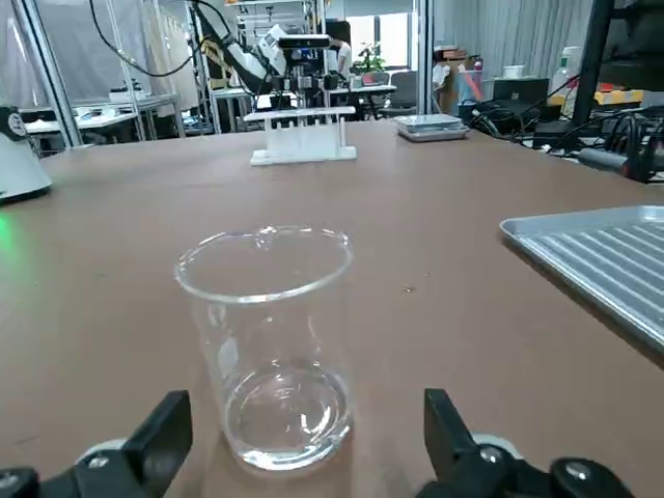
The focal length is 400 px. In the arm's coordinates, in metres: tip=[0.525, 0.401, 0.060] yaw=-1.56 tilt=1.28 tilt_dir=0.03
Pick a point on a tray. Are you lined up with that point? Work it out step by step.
Tray: pixel (605, 251)
Spot straight below the gripper: (322, 491)
Error right in the image ~ 0.256 m
Error up in the image ~ 0.216 m
Image right, in the arm's axes = (cos(yaw), sin(yaw)) = (cos(-1.56), sin(-1.56)) = (0.011, -1.000)
Image up, in the arm's axes = (-sin(yaw), cos(yaw)) = (1.000, 0.011)
Move = error right * image right + error up * image up = 0.256 * (0.011, -1.000) + 0.216 * (1.000, 0.011) = (0.219, -0.254) m
Target = tip + move = (0.525, 0.401) + (0.219, -0.254) = (0.744, 0.147) m
Distance to move = sqrt(0.219**2 + (-0.254)**2) = 0.335 m
Lined up (within 0.02 m)? 0.335 >= 0.02, so no
